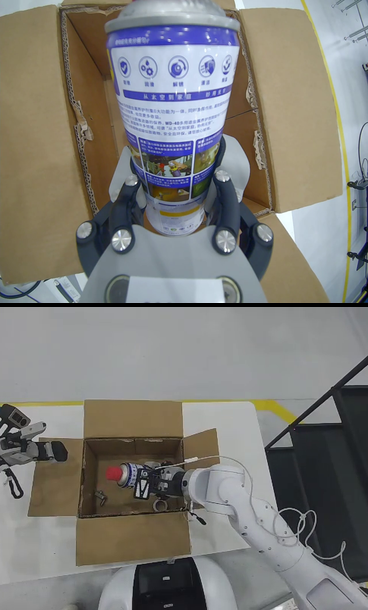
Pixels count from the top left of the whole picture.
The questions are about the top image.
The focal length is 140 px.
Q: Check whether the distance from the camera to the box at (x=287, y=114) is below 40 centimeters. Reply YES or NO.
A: YES
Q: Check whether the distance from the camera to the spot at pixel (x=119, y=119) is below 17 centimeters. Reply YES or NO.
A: NO
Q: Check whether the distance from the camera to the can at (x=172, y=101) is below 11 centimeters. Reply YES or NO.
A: YES
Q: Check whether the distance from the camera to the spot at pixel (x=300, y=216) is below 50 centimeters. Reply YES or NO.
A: NO
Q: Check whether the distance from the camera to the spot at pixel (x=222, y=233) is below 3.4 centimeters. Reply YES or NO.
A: NO
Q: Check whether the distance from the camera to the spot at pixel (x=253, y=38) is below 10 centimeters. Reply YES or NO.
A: NO
